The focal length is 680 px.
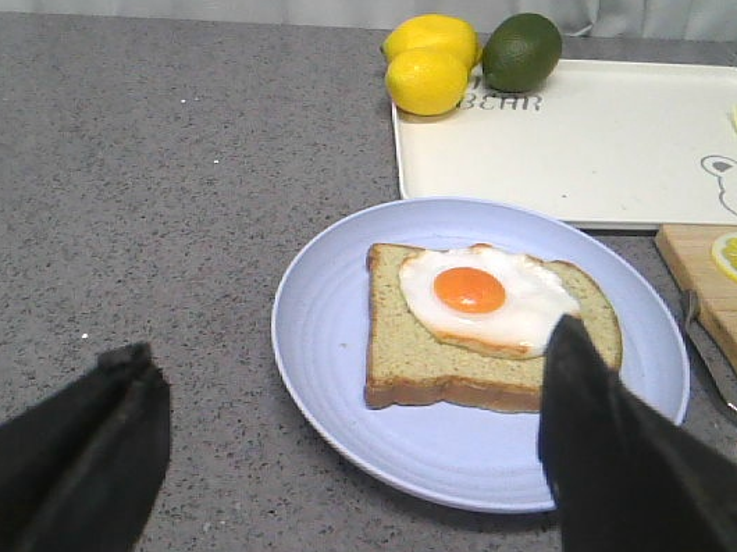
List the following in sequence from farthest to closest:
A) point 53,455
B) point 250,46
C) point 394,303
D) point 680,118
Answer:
1. point 250,46
2. point 680,118
3. point 394,303
4. point 53,455

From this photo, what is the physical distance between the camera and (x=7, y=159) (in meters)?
0.521

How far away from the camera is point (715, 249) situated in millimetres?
452

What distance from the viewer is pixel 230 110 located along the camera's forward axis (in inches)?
23.39

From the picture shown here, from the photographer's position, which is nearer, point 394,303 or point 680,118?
point 394,303

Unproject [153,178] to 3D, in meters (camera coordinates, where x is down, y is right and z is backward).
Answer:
(-0.073, -0.161, -0.512)

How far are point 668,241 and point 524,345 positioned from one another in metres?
0.170

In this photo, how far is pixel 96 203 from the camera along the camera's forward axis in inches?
19.11

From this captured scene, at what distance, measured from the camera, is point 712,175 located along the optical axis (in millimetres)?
550

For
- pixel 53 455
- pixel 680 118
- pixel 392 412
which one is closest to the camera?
pixel 53 455

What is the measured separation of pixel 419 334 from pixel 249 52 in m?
0.431

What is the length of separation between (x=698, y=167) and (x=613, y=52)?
23.4 centimetres

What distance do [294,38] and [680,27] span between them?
43.4 centimetres

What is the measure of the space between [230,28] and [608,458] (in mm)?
720

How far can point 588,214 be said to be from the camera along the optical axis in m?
0.504

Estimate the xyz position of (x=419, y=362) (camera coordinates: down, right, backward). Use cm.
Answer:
(4.5, 2.7, -36.0)

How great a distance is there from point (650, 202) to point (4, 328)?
448mm

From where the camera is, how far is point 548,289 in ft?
1.292

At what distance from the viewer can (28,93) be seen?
1.956ft

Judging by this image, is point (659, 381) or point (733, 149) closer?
point (659, 381)

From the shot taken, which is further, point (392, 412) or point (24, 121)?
point (24, 121)

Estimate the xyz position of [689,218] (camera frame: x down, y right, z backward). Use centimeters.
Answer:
(-4.2, 23.7, -50.4)

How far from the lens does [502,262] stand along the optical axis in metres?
0.410
